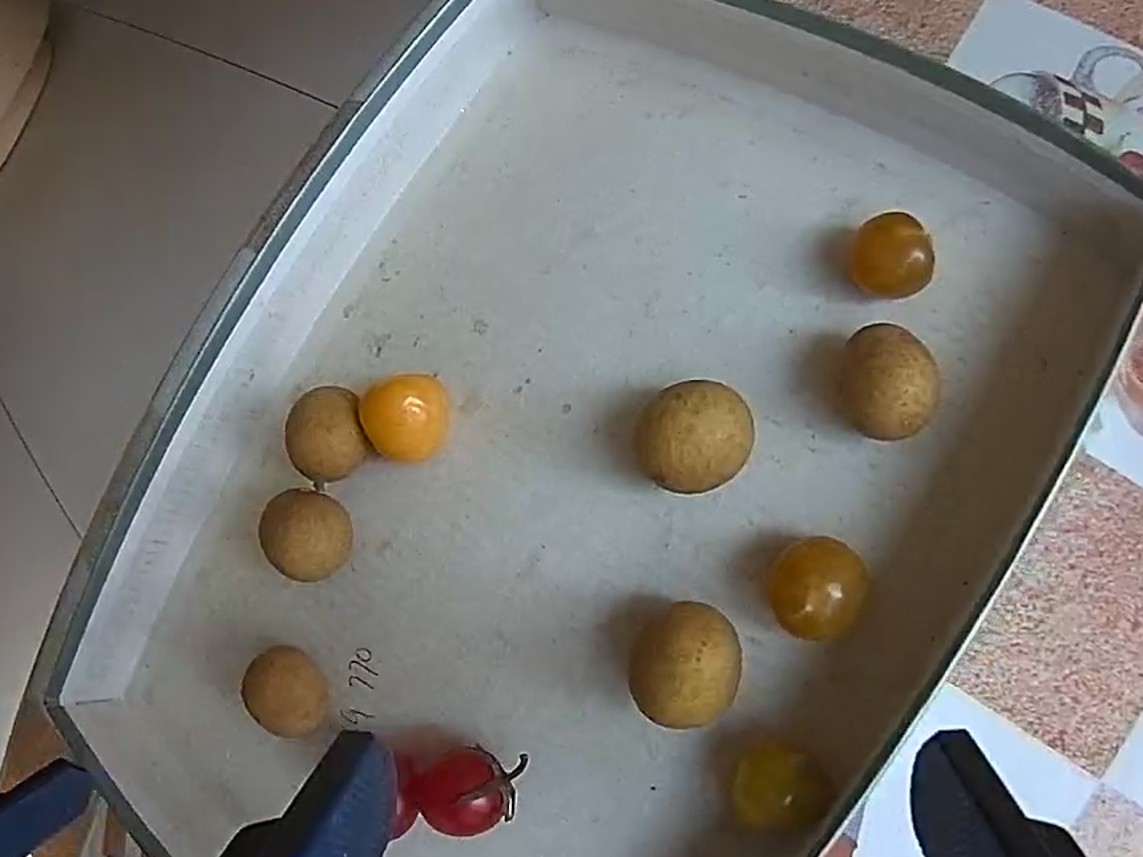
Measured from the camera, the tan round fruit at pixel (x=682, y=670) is 17.3 centimeters away.
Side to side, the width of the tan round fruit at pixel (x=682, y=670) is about 2.4 centimeters.
